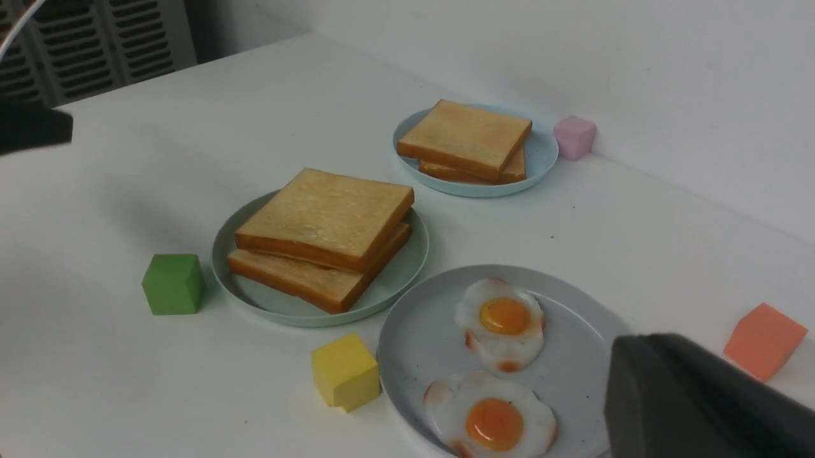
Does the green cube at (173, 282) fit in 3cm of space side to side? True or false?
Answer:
false
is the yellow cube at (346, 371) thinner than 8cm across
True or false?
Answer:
true
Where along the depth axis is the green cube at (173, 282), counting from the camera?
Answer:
approximately 44.3cm
